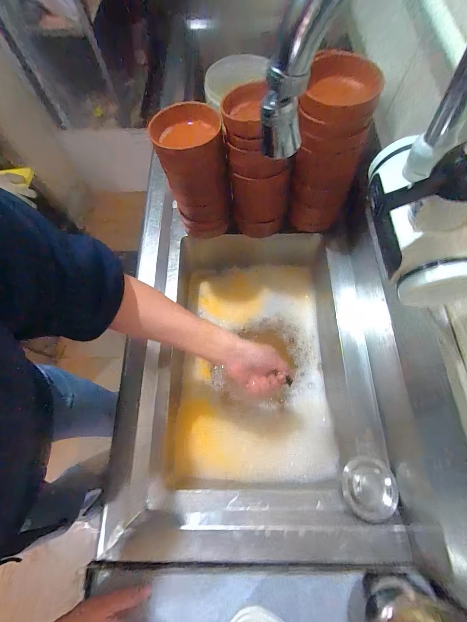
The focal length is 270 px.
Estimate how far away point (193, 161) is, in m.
0.452
